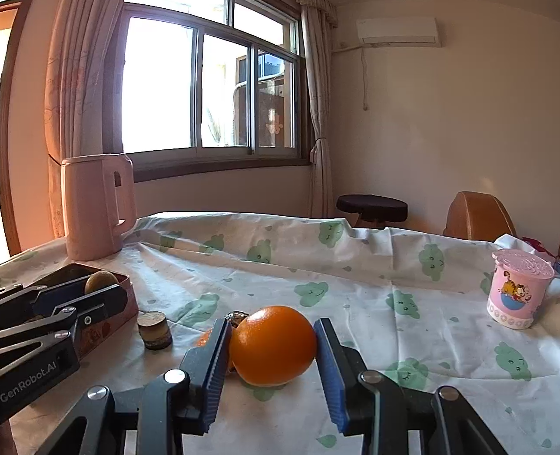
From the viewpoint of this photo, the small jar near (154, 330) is 225mm away.
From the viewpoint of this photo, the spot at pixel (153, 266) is 418mm away.
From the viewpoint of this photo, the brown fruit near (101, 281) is 144mm away.
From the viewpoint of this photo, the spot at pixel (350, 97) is 2363mm away.
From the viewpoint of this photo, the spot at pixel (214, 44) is 1511mm away.
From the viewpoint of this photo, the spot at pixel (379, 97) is 2202mm away.
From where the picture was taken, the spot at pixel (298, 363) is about 96mm away.
